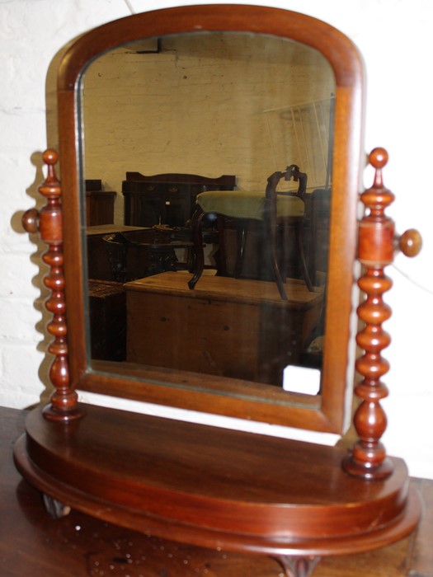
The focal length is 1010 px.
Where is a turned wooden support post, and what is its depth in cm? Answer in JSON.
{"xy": [373, 321], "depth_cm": 142.5}
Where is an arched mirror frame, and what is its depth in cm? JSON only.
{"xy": [338, 235], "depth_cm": 143.7}
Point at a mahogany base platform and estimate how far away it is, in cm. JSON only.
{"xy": [216, 485], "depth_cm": 142.2}
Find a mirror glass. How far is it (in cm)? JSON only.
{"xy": [152, 218], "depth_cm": 162.5}
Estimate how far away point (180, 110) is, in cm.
157.5
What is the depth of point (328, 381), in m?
1.478
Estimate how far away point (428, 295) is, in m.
1.558
